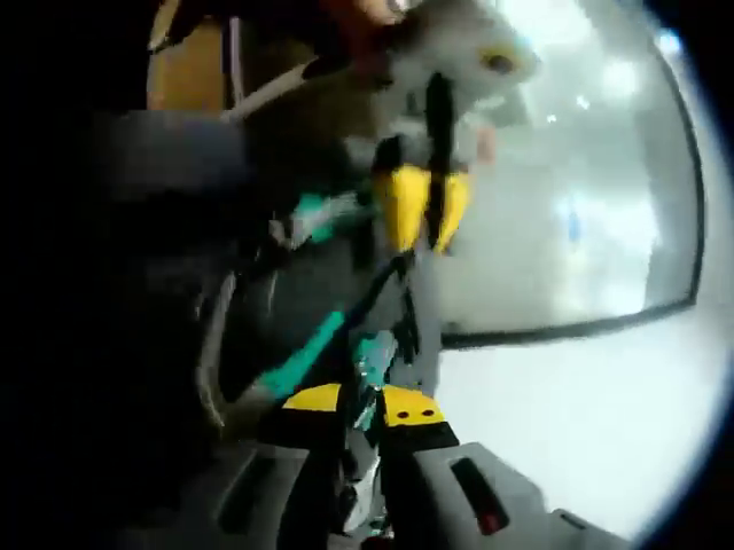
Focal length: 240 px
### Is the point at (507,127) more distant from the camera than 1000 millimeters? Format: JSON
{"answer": false}

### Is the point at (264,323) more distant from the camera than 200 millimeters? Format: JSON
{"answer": false}

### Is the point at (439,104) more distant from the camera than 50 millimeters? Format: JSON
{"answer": true}

